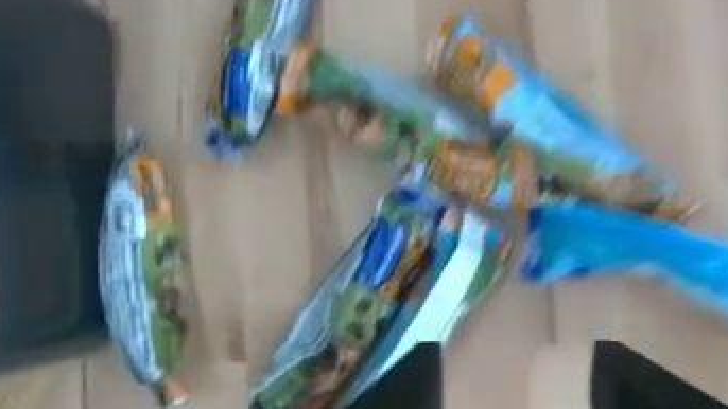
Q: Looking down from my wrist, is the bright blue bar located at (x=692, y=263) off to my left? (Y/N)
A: N
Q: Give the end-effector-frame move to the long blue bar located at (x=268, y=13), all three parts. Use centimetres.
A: left: 10 / up: 5 / forward: 23
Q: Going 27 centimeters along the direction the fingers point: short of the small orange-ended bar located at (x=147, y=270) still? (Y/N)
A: N
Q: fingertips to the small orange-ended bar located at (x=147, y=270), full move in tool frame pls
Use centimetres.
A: left: 16 / down: 6 / forward: 20
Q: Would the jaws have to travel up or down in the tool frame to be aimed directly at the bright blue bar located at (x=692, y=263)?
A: down
